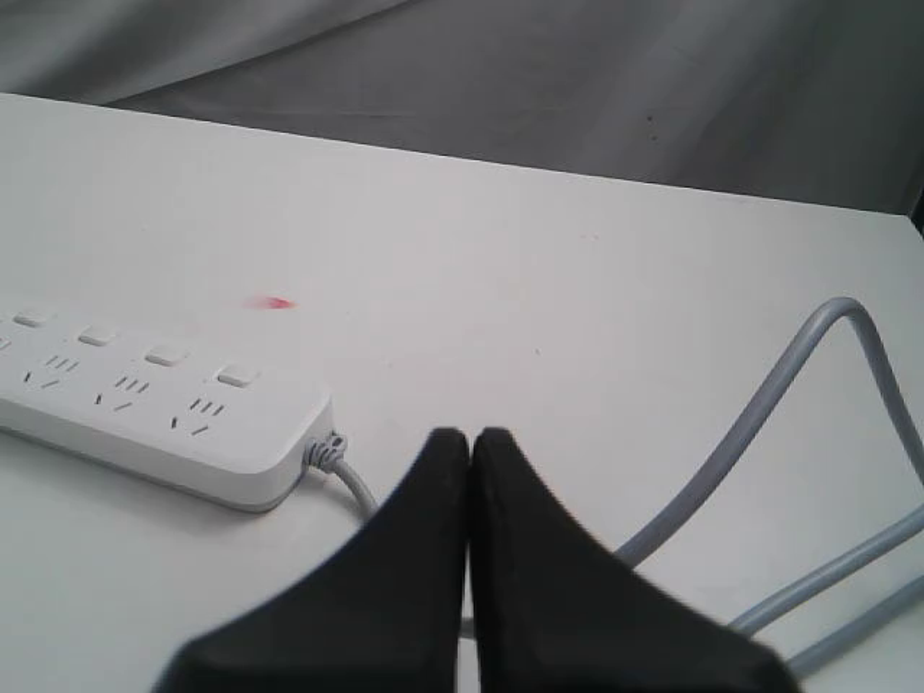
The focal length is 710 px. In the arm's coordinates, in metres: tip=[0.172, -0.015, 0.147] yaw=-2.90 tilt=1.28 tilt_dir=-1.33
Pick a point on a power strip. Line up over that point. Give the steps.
Power strip: pixel (159, 420)
Going straight down, the gripper lands: below the image
Error right in the image ≈ -0.132 m
Error up in the image ≈ 0.158 m
Image right, in the arm's axes = (cos(yaw), sin(yaw)) = (cos(-2.90), sin(-2.90)) = (-0.971, -0.239)
Image up, in the arm's axes = (-sin(yaw), cos(yaw)) = (0.239, -0.971)
Move = error right * image right + error up * image up = -0.132 * (-0.971, -0.239) + 0.158 * (0.239, -0.971) = (0.166, -0.122) m
Goal = tip + move = (0.172, -0.015) + (0.166, -0.122) = (0.338, -0.137) m
Distance to move = sqrt(0.166^2 + (-0.122)^2) = 0.206 m
Lined up before moving (within 0.02 m)? 0.206 >= 0.02, so no
